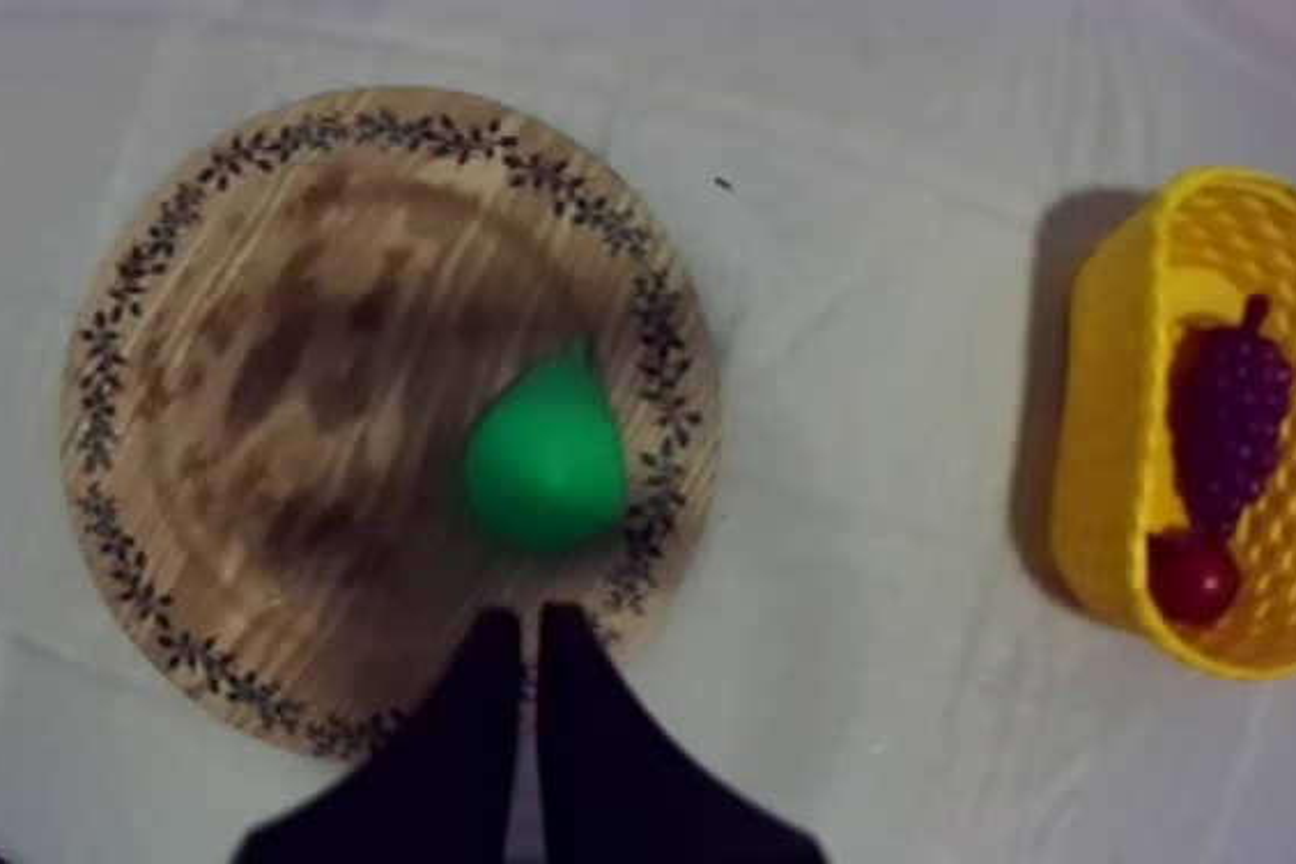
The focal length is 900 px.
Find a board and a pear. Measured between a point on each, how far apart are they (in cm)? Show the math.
Board: pixel (260, 345), depth ≈ 38.7 cm
Pear: pixel (548, 460), depth ≈ 32.8 cm
Gap in the image plane ≈ 14.0 cm
Depth gap = 38.7 - 32.8 = 5.9 cm
Straight-line distance = √(gap in the image plane² + depth gap²) = √(14.0² + 5.9²) = 15.2 cm
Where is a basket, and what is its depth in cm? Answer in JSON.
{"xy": [1094, 495], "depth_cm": 32.5}
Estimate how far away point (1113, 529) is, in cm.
30.3
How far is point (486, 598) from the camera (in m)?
0.378
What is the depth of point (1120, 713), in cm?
38.3
